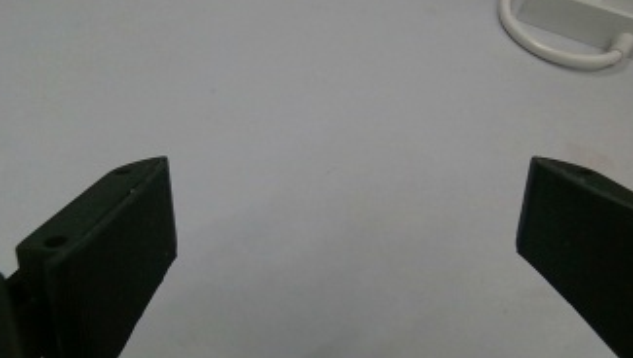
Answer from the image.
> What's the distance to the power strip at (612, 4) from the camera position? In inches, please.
9.9 inches.
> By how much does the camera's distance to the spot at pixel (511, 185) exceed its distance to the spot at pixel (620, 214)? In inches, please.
4.5 inches.
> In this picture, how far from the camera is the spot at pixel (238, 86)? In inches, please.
8.7 inches.
